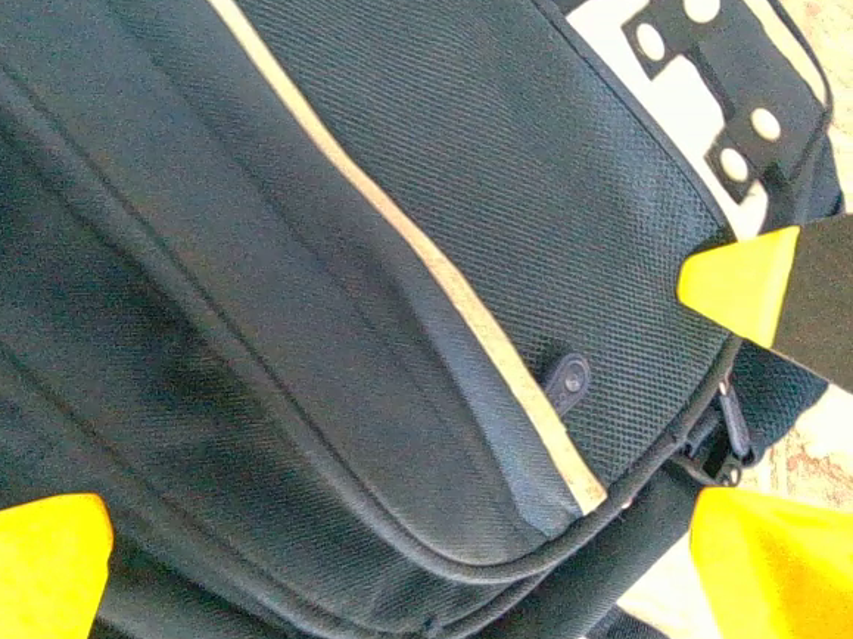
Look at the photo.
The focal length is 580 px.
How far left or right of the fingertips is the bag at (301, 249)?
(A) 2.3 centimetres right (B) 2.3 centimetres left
(B)
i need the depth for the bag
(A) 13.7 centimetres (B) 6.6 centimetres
(A)
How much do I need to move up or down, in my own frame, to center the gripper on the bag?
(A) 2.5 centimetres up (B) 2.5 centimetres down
(A)
